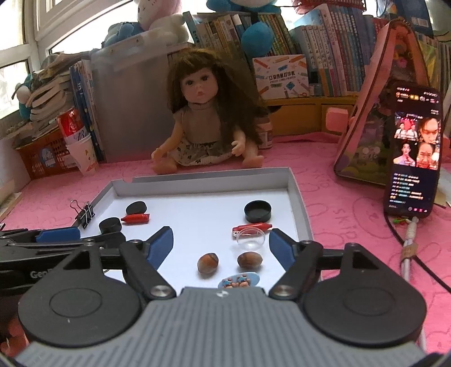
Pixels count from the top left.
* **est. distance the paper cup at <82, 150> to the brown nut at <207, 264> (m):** 0.448
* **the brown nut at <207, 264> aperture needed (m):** 0.020
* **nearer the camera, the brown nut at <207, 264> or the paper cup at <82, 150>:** brown nut
